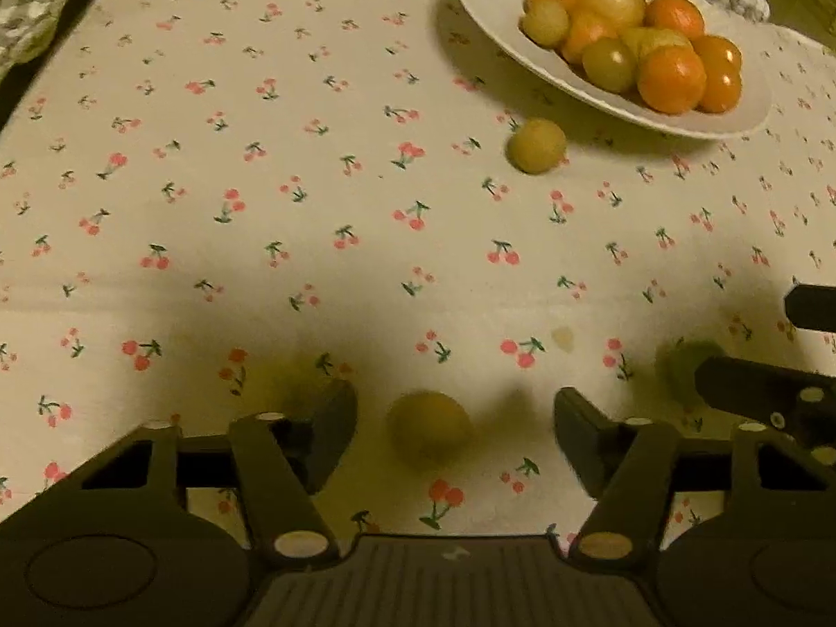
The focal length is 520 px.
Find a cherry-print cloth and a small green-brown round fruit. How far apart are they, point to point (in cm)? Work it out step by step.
Cherry-print cloth: at (252, 188), depth ~ 22.3 cm
Small green-brown round fruit: at (537, 147), depth ~ 23.8 cm
Offset in the image plane ~ 13.3 cm
Depth offset = 23.8 - 22.3 = 1.5 cm
Total distance = sqrt(offset in the image plane**2 + depth offset**2) = sqrt(13.3**2 + 1.5**2) = 13.4 cm
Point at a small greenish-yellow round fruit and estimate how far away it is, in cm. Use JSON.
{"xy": [429, 425], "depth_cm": 16.9}
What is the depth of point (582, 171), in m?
0.259
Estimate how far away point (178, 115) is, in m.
0.238
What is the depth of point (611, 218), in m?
0.246
